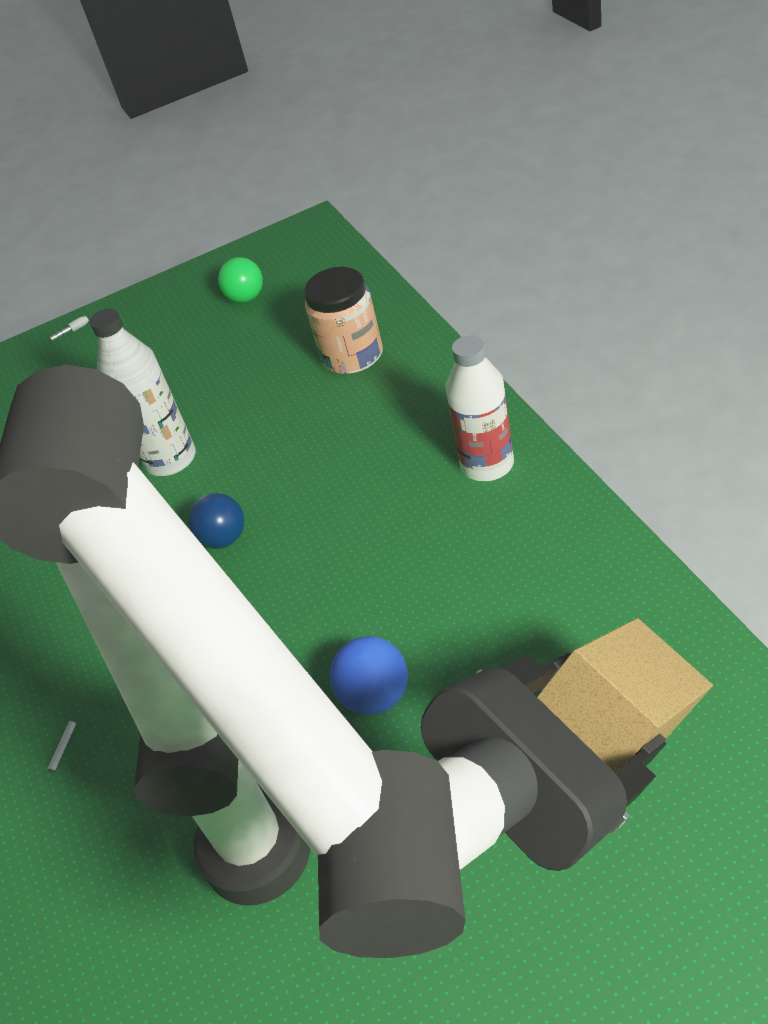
Input: How far does the camera sit from the jar near x=343, y=320?
Output: approx. 117.0 centimeters
Input: Find the depth of the spot at x=316, y=340.
Output: approx. 121.3 centimeters
Input: What depth does the camera see the bottle near x=150, y=389 at?
Output: approx. 109.4 centimeters
Input: By how much does the camera's distance to the spot at x=273, y=30 exceed its distance to the spot at x=61, y=508?
Output: approx. 306.0 centimeters
Input: Please report how much more distance separates the camera from the spot at x=488, y=23 than from the ball near x=216, y=520.
Output: approx. 224.2 centimeters
Input: Depth to the spot at x=367, y=305, please.
Output: approx. 118.1 centimeters
